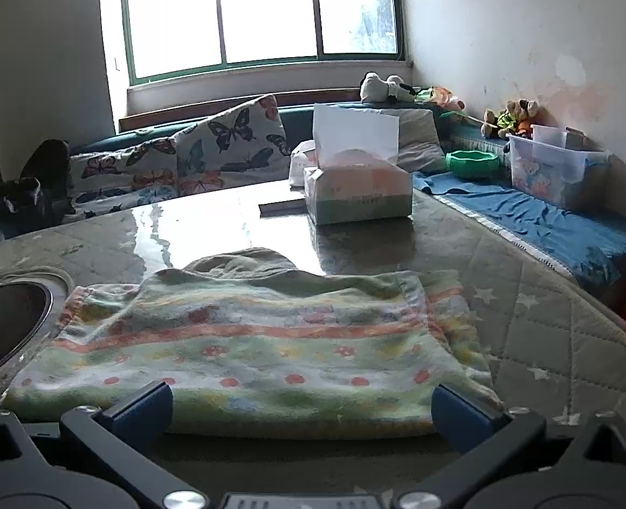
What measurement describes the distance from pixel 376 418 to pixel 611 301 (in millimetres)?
1247

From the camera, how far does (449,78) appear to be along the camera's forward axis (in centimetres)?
243.4

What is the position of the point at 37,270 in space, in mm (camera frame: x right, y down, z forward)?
(-360, 14, 436)

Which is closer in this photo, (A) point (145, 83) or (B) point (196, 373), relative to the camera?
(B) point (196, 373)

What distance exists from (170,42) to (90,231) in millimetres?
2557

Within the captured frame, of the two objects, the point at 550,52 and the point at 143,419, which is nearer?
the point at 143,419

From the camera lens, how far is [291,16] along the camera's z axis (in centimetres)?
264.4

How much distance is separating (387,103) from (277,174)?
83.0 cm

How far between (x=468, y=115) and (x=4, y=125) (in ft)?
9.275

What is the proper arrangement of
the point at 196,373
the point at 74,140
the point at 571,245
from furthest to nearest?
the point at 74,140, the point at 571,245, the point at 196,373

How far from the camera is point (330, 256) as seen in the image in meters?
0.399

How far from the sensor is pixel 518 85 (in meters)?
1.827

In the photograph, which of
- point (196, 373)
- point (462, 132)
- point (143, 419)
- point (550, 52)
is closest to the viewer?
point (143, 419)

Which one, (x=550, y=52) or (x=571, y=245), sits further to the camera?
(x=550, y=52)

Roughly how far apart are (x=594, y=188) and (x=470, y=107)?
1157 mm

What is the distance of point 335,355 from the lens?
22.8cm

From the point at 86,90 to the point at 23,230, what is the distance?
92.0cm

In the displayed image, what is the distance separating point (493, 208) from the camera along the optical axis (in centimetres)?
143.0

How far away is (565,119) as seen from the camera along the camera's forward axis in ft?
5.128

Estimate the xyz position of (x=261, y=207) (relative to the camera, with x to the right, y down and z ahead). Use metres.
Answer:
(-0.070, -0.064, 0.546)

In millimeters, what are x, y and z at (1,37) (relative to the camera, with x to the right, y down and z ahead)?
(-1750, -1304, 1520)

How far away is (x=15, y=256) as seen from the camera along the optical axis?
49.9cm

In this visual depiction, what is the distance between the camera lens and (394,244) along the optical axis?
41.4 centimetres
